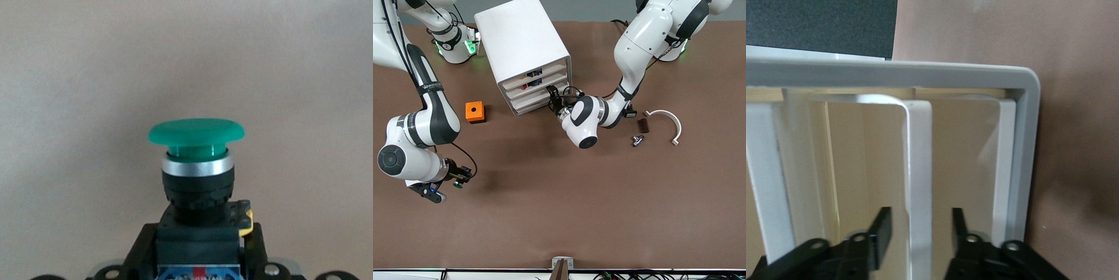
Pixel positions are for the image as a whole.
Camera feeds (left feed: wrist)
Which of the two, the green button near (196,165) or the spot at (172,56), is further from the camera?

The spot at (172,56), by depth.

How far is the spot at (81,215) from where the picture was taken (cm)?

Roughly 33.1 cm from the viewpoint.

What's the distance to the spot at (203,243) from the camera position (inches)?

It's about 5.4 in away.

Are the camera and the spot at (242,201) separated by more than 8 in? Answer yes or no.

no

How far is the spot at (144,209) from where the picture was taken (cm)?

It's about 32.2 cm away.

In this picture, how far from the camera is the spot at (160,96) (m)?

Around 0.284 m.

